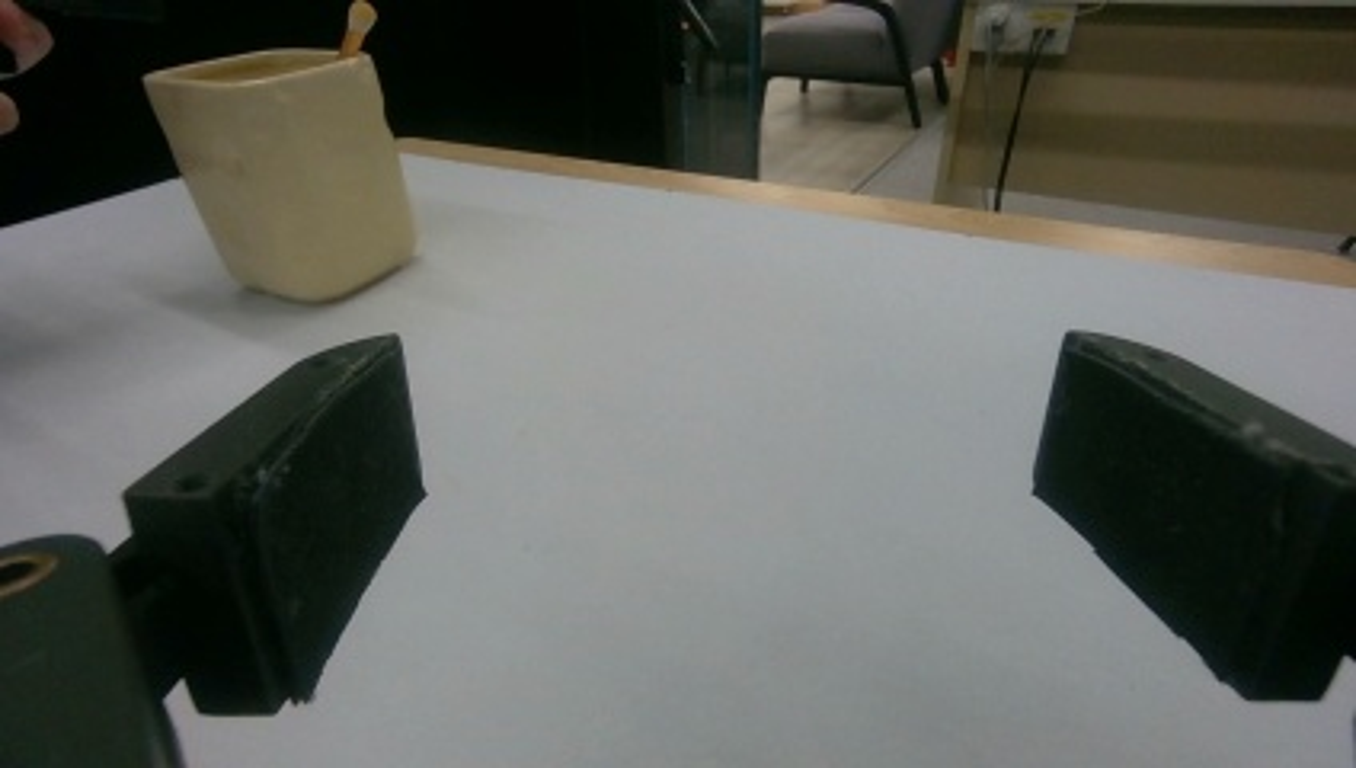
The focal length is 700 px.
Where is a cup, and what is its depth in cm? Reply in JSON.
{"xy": [270, 116], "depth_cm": 30.9}
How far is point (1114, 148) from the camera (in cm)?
134.8
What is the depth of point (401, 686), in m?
0.179
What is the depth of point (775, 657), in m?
0.179
